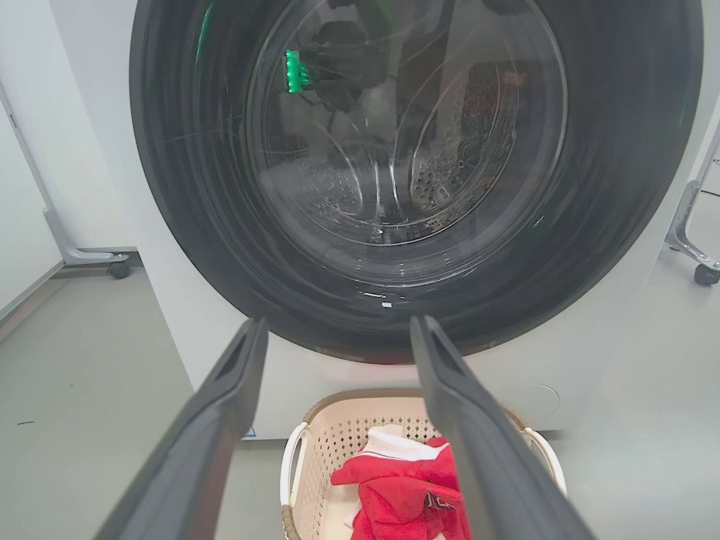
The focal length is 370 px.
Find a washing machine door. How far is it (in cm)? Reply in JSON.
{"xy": [205, 226], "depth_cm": 36.2}
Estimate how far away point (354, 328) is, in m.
0.403
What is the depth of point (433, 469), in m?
0.399
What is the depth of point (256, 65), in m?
0.320
